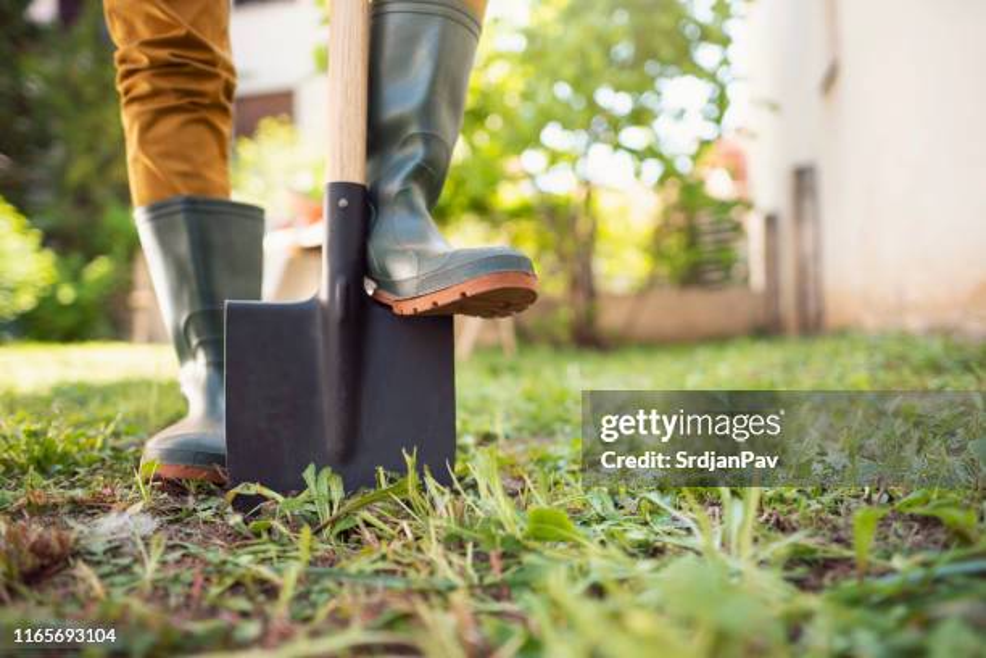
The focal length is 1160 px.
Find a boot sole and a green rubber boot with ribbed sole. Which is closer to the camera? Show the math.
Boot sole: pixel (471, 297), depth ~ 99.6 cm
Green rubber boot with ribbed sole: pixel (194, 316), depth ~ 118.3 cm
Depths: 99.6 < 118.3
Closer to the camera: boot sole
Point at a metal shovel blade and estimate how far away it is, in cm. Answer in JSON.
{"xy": [335, 374], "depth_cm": 104.4}
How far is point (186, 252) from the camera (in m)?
1.184
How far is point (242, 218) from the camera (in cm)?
122.5
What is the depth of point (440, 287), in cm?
100.9
